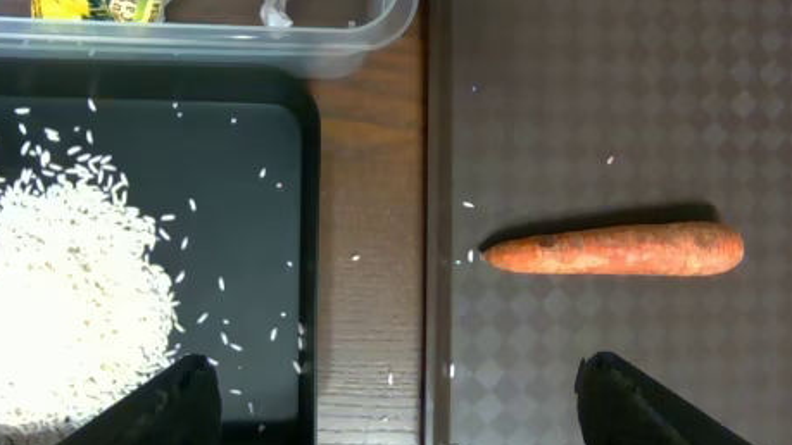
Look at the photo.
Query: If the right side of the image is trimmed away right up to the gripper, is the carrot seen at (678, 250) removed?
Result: yes
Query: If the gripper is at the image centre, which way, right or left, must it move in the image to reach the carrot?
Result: right
